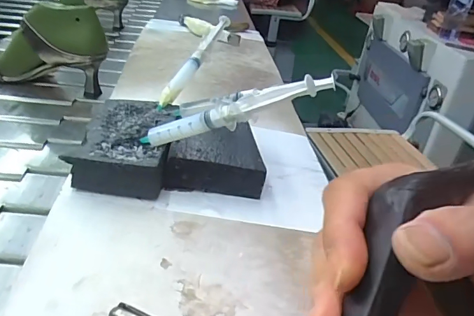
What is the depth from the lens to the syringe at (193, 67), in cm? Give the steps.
Edges: (228, 18), (158, 108)
Real size across the line of sight ≈ 13.5 cm
Size in pixels = √((228 − 158)² + (108 − 18)²) = 114 px
Focal length ≈ 410 px
Depth = focal length × real size ÷ size in pixels = 410 × 13.5 ÷ 114 = 48.6 cm
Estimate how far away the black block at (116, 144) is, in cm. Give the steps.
Edges: (58, 157), (167, 156)
Real size across the line of sight ≈ 10.6 cm
Size in pixels = √((167 − 58)² + (157 − 156)²) = 109 px
Depth = focal length × real size ÷ size in pixels = 410 × 10.6 ÷ 109 = 39.9 cm
